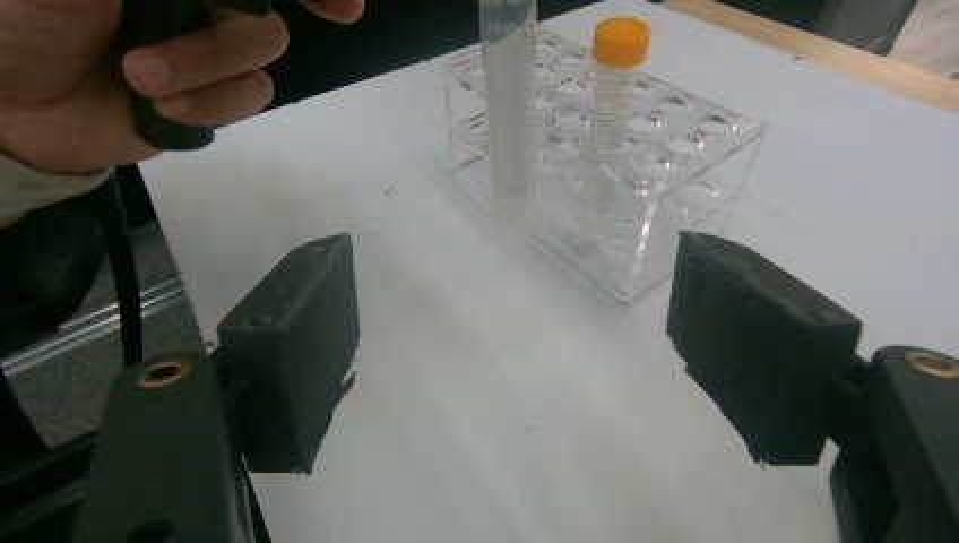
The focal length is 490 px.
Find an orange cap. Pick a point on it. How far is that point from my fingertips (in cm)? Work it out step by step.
Where the fingertips would meet: pixel (518, 300), depth ≈ 11.2 cm
Orange cap: pixel (620, 39), depth ≈ 18.2 cm
Ahead = object depth - fingertip depth = 18.2 - 11.2 = 7.0 cm
Right of the fingertips ≈ 4.4 cm
Down from the fingertips ≈ -9.3 cm
Straight-line distance = sqrt(ahead^2 + right^2 + down^2) = sqrt(7.0^2 + 4.4^2 + (-9.3)^2) = 12.4 cm
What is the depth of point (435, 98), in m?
0.401
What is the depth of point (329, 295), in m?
0.085
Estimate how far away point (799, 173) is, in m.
0.313
